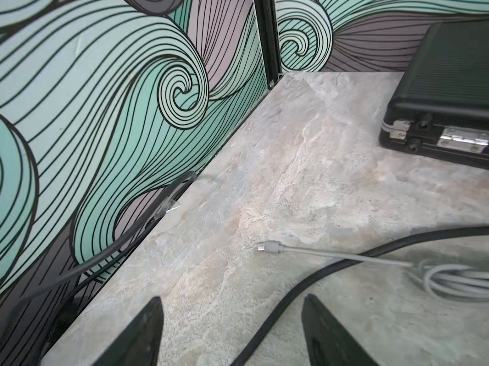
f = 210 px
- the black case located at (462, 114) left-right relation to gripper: Right
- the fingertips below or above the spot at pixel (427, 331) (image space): Above
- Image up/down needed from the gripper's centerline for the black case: Up
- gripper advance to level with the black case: 13.8 centimetres
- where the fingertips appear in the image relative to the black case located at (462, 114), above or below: Below
